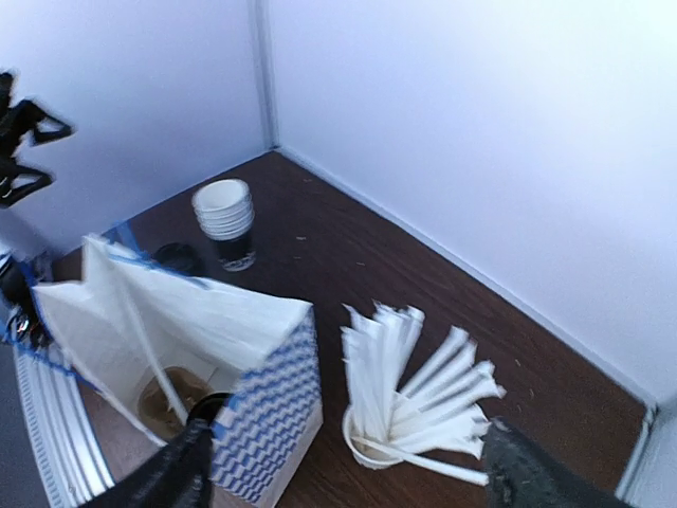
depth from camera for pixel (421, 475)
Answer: Around 0.407 m.
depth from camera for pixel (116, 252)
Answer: Around 0.326 m.
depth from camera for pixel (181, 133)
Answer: Around 0.824 m.
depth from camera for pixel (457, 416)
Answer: Around 0.326 m.
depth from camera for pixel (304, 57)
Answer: Around 0.764 m.
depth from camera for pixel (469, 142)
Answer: Around 0.562 m.
